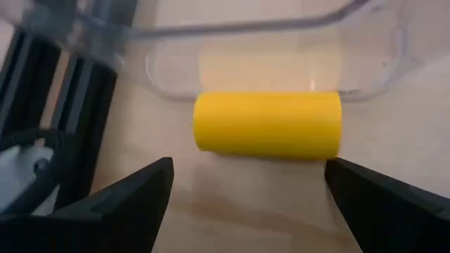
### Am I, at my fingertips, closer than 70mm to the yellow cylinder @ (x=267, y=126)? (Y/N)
Y.

